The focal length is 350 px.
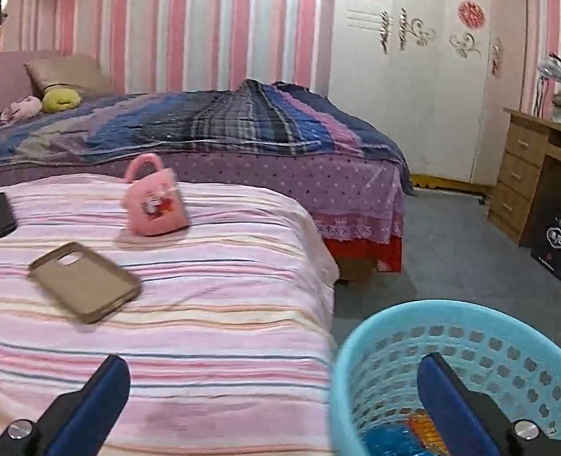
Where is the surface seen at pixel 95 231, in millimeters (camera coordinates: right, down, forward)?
(-255, 2, 440)

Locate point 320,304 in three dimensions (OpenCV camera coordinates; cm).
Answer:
(4.1, 7.9, 35.9)

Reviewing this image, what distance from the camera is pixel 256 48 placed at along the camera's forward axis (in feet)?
8.487

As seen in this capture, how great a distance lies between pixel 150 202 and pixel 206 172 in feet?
1.914

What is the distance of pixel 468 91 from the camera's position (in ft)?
7.049

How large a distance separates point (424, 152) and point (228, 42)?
1744mm

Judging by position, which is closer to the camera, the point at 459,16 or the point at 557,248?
the point at 557,248

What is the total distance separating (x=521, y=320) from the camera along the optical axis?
1.082m

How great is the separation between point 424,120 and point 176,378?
2.455m

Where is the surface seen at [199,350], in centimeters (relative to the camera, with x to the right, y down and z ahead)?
(-6.6, 9.9, 26.8)

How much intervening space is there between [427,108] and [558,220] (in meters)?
1.205

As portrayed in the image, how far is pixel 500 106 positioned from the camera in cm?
217.5

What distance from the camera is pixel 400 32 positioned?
2002 mm

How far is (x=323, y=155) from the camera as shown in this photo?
970 millimetres

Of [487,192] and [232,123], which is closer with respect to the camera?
[232,123]

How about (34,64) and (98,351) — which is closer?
(98,351)

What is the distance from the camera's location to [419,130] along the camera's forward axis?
228.9 centimetres

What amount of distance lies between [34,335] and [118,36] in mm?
3022

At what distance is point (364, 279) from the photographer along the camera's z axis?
1.178 m

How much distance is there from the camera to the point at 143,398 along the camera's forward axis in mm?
218

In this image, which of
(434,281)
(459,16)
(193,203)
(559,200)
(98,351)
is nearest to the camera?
(98,351)

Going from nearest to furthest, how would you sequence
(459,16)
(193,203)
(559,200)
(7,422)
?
(7,422), (193,203), (559,200), (459,16)

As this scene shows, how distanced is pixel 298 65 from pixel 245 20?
574 millimetres
